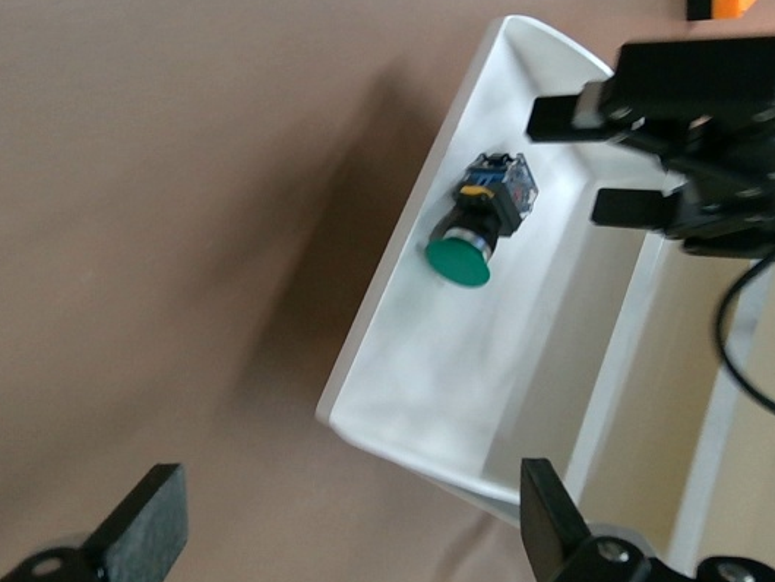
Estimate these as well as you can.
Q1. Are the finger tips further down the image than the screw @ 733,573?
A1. No.

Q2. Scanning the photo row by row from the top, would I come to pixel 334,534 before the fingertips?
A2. No.

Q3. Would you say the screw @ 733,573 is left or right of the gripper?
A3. Right.

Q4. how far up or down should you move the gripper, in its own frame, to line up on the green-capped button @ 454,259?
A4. Up: 0.049 meters.

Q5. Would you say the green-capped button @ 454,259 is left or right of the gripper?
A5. Right.

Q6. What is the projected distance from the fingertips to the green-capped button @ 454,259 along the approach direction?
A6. About 0.154 meters.

